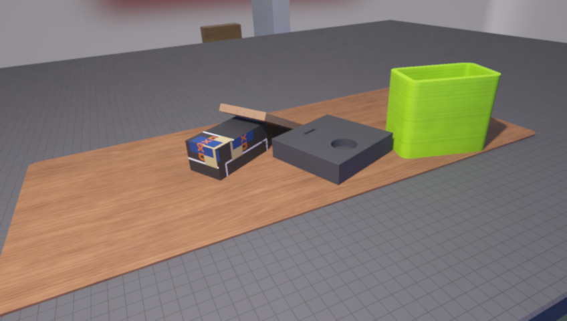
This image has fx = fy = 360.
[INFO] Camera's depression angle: 28 deg
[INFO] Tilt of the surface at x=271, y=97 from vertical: 90 deg
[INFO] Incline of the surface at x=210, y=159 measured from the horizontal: 90 deg
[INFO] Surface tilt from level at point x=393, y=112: 90 deg
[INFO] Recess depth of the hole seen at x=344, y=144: 1 centimetre
